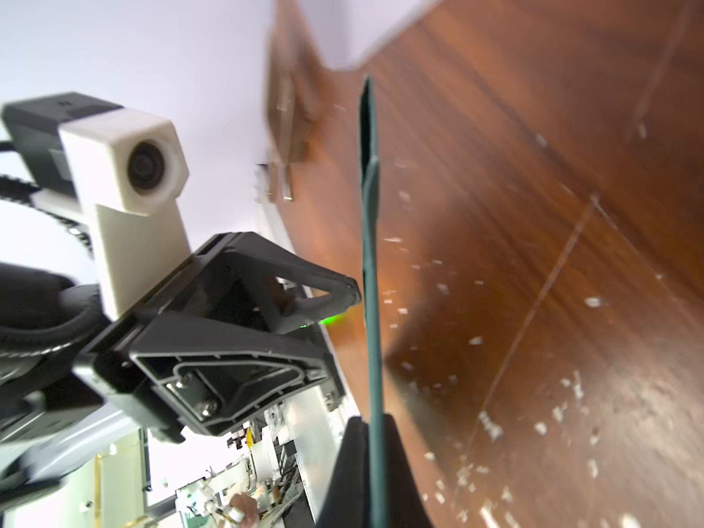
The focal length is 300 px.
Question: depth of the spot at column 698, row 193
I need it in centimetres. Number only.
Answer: 8.1

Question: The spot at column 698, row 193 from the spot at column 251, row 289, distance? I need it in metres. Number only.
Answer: 0.186

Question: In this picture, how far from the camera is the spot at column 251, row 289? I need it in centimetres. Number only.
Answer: 17.6

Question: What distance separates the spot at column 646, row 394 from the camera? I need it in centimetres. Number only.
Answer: 9.6

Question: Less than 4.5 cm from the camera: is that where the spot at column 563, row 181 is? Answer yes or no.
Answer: no

